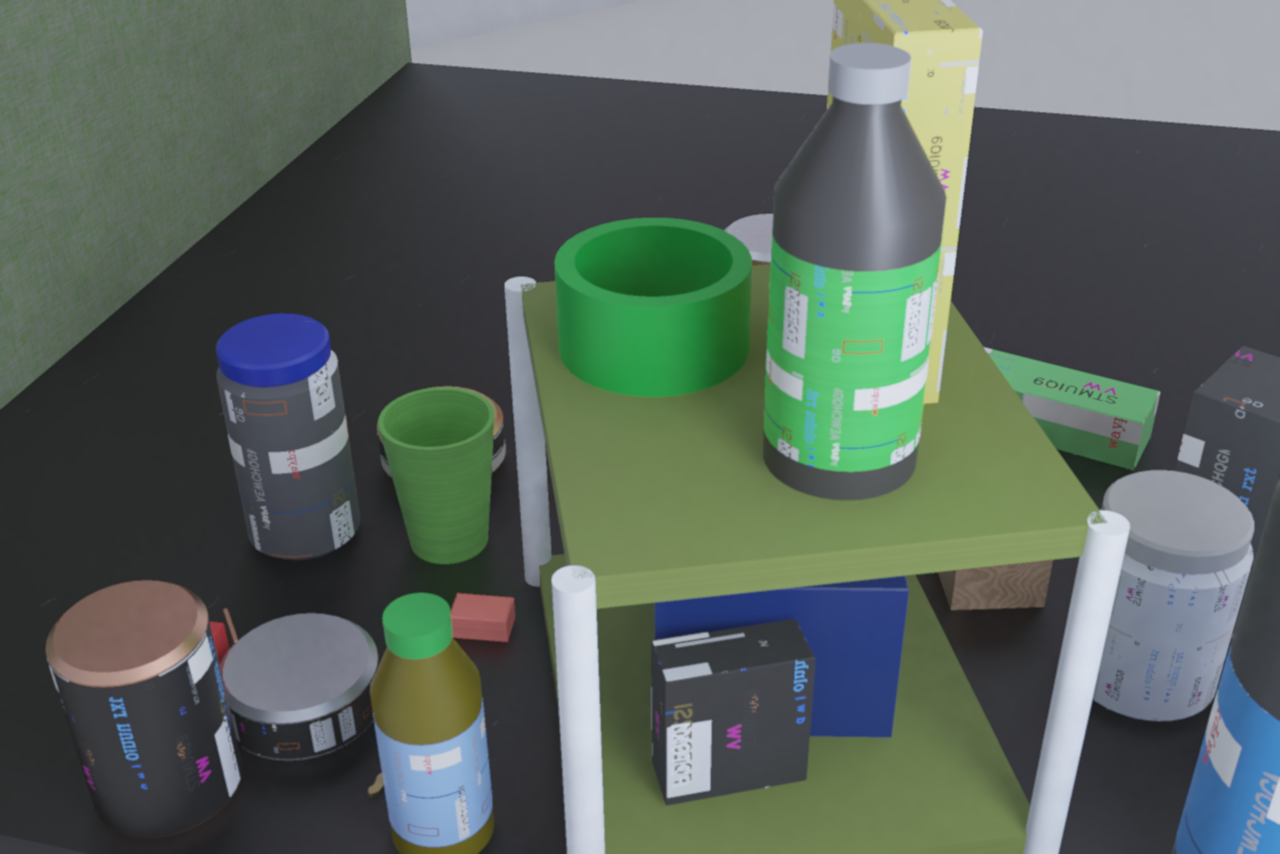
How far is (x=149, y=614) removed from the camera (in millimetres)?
686

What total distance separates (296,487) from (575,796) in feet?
1.072

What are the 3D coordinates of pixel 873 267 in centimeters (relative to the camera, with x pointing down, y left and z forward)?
(-6.0, -8.8, 54.2)

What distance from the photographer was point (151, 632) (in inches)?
26.56

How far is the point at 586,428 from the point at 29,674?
386 mm

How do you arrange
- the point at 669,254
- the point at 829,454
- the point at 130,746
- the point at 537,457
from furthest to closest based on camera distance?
the point at 537,457
the point at 669,254
the point at 130,746
the point at 829,454

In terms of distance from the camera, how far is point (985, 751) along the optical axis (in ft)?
2.403

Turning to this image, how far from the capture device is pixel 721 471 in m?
0.620

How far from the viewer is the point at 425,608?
25.34 inches

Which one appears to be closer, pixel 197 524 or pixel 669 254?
pixel 669 254

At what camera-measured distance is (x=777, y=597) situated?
69.2 centimetres

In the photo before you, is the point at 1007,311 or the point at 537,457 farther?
the point at 1007,311

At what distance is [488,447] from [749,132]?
73.1 centimetres

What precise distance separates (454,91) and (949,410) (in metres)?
1.066

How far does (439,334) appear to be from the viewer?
3.726 ft

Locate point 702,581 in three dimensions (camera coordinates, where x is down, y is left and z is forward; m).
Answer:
(0.061, -0.025, 0.570)

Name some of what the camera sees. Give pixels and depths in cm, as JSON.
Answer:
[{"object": "box", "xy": [731, 710], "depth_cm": 67.8}, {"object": "cup", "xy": [442, 474], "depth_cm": 84.5}]

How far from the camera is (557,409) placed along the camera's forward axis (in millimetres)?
664
